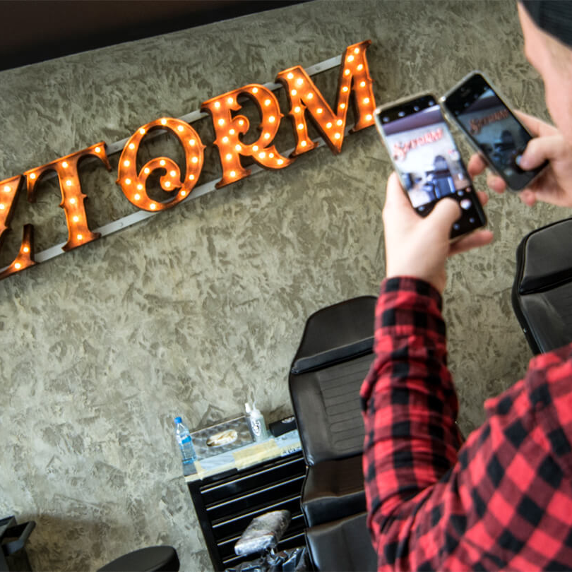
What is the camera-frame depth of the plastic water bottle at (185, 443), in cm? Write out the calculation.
Edges: (178, 416), (190, 464)
Physical size across the line of sight ≈ 25.1 cm
Apparent size = √((190 - 178)² + (464 - 416)²) = 49 px
Focal length ≈ 710 px
Depth = focal length · physical size / apparent size = 710 · 25.1 / 49 = 363.7 cm
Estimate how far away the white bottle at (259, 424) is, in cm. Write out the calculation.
Edges: (249, 401), (263, 440)
Physical size across the line of sight ≈ 21.5 cm
Apparent size = √((263 - 249)² + (440 - 401)²) = 41 px
Depth = focal length · physical size / apparent size = 710 · 21.5 / 41 = 372.3 cm
